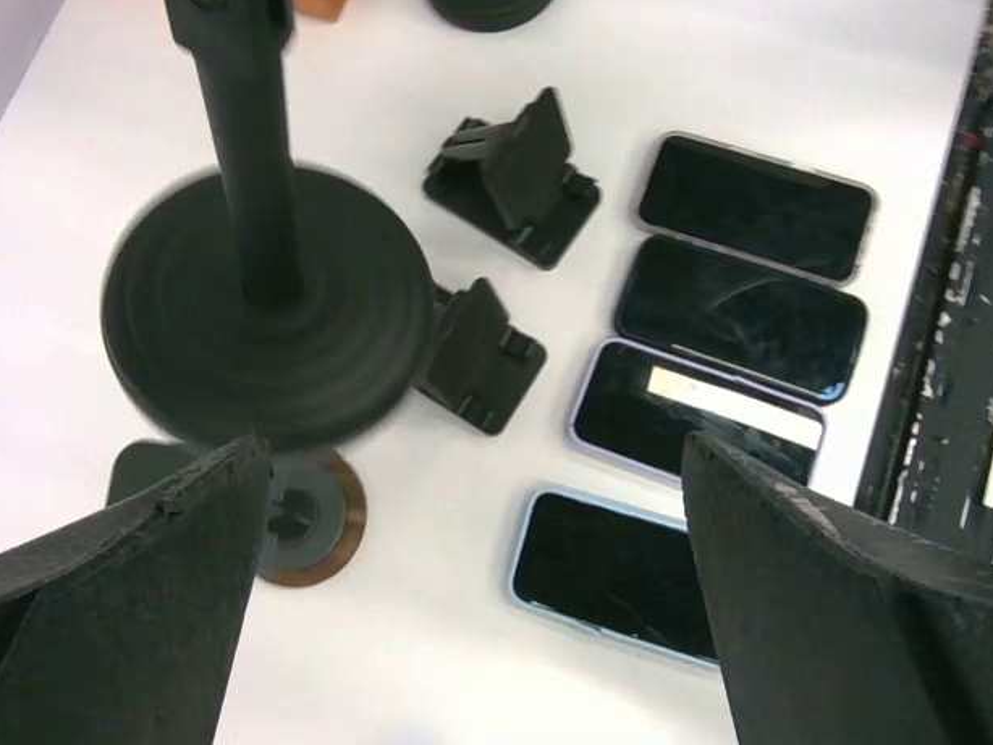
**Question:** Quick check: is the black phone stand @ (x=503, y=180) less than 4.6cm wide? Reply YES or NO.
**Answer:** NO

**Question:** Using the wrist camera's axes, express the position of the dark phone @ (x=602, y=566) relative to the black phone stand @ (x=503, y=180) as left/right, up/down and forward/back distances. Use centimeters.
**Answer:** Right 6.0cm / down 23.2cm / forward 1.3cm

